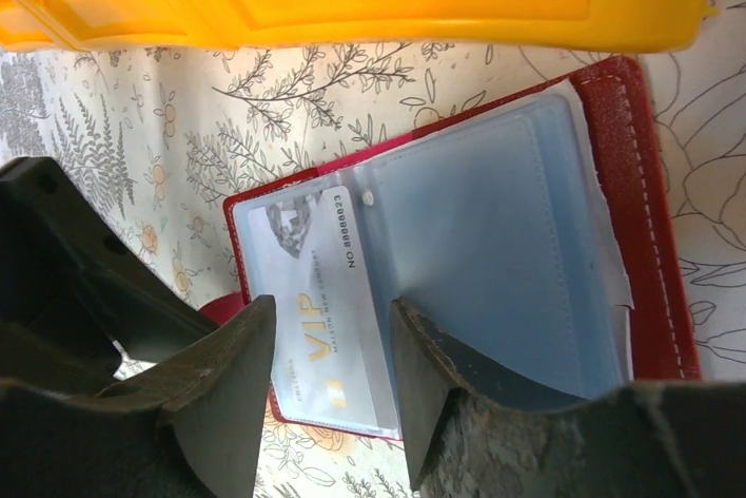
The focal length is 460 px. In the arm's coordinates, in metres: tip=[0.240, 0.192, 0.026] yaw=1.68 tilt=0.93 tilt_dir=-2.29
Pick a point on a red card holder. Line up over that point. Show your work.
Red card holder: pixel (610, 87)
Where the gripper would land: (355, 296)
Error right in the image ~ 0.069 m
Error up in the image ~ 0.064 m
Image right, in the arm's axes = (cos(yaw), sin(yaw)) = (cos(1.68), sin(1.68)) = (-0.109, 0.994)
Image up, in the arm's axes = (-sin(yaw), cos(yaw)) = (-0.994, -0.109)
Move = error right * image right + error up * image up = 0.069 * (-0.109, 0.994) + 0.064 * (-0.994, -0.109) = (-0.071, 0.062) m
Goal = tip + move = (0.240, 0.192) + (-0.071, 0.062) = (0.169, 0.254) m
Distance to move = sqrt((-0.071)**2 + 0.062**2) = 0.094 m
Already lined up (within 0.02 m)? 0.094 >= 0.02, so no
